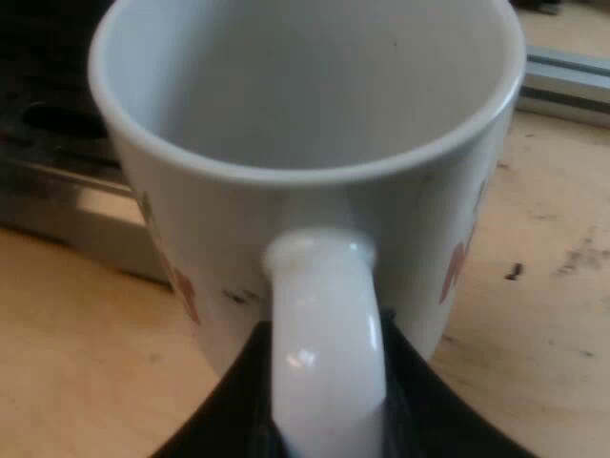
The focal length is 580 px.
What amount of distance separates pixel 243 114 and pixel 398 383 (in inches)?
4.02

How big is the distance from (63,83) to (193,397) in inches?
7.88

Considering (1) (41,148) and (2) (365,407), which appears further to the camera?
(1) (41,148)

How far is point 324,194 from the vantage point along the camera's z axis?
91mm

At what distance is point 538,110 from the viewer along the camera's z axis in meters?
0.389

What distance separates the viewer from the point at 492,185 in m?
0.358

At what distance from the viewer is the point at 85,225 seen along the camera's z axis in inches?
11.52

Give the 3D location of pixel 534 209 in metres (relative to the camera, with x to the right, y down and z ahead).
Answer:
(0.130, -0.018, 0.345)

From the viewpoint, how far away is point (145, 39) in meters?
0.126

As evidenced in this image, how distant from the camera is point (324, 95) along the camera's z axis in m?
0.163

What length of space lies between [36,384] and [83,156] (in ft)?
0.385

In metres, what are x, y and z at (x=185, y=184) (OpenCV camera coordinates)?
(-0.021, -0.009, 0.096)

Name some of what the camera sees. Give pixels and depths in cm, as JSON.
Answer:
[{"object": "white mug", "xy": [305, 105], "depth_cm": 16.5}, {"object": "metal rail", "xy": [567, 81], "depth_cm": 36.9}]

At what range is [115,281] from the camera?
12.83 inches

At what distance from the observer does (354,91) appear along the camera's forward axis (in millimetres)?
161

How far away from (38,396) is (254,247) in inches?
9.26

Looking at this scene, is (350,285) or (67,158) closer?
(350,285)

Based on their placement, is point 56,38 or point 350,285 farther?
point 56,38
